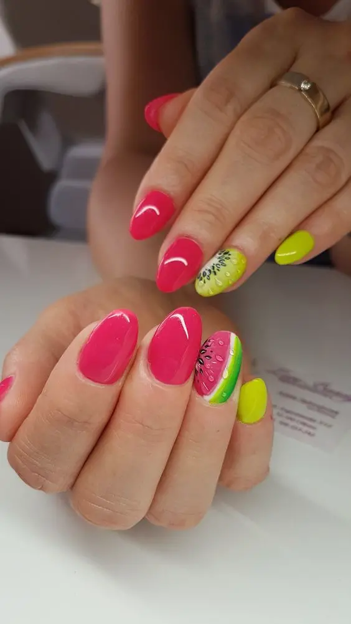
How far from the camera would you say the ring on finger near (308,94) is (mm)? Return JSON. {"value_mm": 246}
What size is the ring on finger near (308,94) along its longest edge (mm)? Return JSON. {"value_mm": 19}
